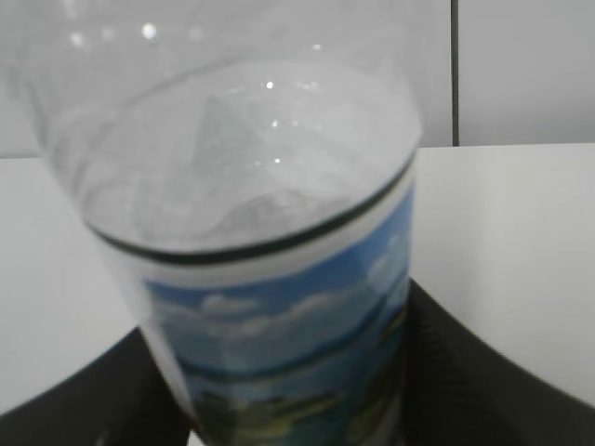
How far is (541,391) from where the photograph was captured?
0.228 feet

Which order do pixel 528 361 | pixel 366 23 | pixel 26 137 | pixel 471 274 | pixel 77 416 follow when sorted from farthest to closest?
pixel 26 137, pixel 366 23, pixel 471 274, pixel 528 361, pixel 77 416

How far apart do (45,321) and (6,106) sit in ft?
0.802

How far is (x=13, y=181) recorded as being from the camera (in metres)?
0.400

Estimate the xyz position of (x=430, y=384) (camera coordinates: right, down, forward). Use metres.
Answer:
(0.024, 0.032, 0.083)

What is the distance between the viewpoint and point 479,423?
0.062 m

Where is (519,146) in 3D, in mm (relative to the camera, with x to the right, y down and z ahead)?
(133, -36, 278)

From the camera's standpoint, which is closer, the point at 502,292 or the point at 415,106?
the point at 502,292

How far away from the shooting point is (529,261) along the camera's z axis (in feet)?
0.680

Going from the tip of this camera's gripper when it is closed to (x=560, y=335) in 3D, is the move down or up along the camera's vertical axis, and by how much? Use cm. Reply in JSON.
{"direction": "down", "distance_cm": 2.4}

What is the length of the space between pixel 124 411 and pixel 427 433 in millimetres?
55

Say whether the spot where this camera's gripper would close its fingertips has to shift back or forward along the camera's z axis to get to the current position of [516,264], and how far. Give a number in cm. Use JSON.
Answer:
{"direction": "forward", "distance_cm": 8.6}

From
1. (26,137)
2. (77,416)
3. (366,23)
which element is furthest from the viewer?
(26,137)

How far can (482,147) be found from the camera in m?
0.285

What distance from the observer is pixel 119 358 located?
3.16 inches

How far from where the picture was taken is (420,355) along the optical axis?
0.089 m

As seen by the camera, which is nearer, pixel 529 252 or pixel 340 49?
pixel 529 252

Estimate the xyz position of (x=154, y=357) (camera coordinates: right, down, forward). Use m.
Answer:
(-0.026, 0.027, 0.081)

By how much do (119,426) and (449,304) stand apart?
0.164 meters

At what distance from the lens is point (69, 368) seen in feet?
0.717

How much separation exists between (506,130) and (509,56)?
4.9cm

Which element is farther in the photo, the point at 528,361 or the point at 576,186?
the point at 576,186

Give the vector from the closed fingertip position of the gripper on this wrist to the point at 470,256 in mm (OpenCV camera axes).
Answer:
(82, -1, 96)

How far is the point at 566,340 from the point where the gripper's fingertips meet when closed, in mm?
118

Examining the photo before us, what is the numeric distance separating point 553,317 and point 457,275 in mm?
41

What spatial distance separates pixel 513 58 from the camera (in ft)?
0.848

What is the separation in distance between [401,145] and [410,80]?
0.132 feet
